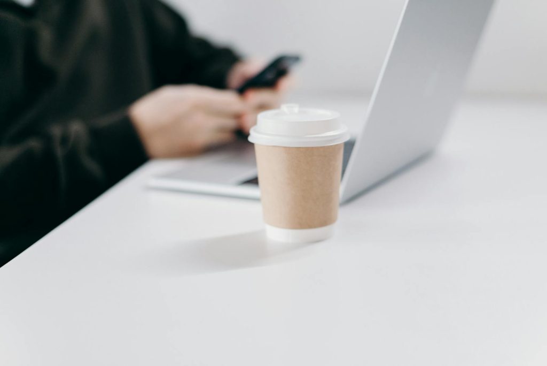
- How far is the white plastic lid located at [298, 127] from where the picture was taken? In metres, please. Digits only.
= 0.631
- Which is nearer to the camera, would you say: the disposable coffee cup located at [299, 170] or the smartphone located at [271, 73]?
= disposable coffee cup
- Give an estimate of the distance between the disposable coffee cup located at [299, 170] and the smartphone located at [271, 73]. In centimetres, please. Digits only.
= 38.2
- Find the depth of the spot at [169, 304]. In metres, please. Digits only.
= 0.578
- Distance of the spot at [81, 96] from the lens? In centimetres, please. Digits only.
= 120.6
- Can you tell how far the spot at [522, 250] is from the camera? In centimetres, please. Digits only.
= 64.4
